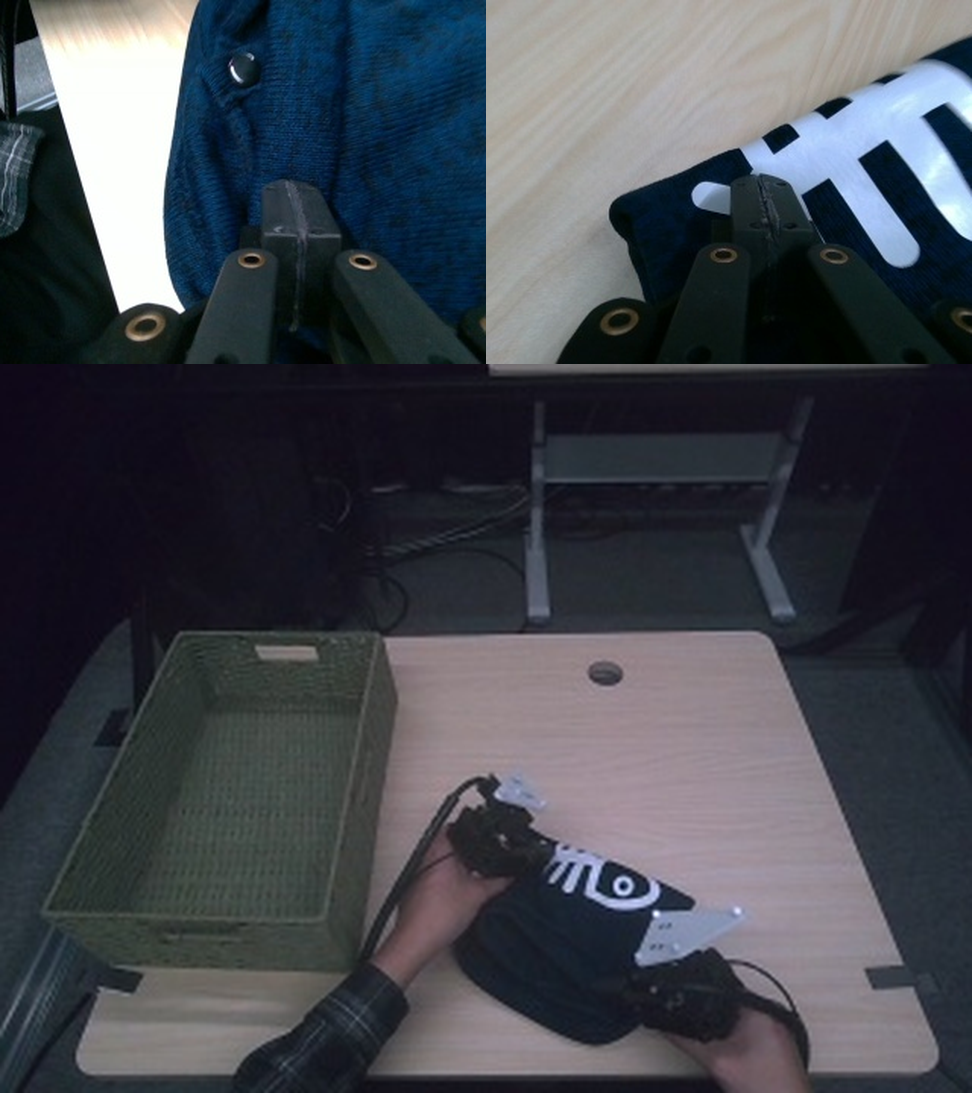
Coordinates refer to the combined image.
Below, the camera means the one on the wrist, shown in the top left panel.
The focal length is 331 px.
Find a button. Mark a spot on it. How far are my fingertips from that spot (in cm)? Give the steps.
Where the fingertips would meet: pixel (280, 201), depth ≈ 11.2 cm
Button: pixel (245, 67), depth ≈ 12.8 cm
Forward = object depth − fingertip depth = 12.8 − 11.2 = 1.6 cm
Right of the fingertips ≈ -1.2 cm
Down from the fingertips ≈ -5.1 cm
Total distance = √(forward² + right² + down²) = √(1.6² + (-1.2)² + (-5.1)²) = 5.5 cm
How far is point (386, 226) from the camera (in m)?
0.10
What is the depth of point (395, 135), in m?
0.12
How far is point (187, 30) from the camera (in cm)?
19.3
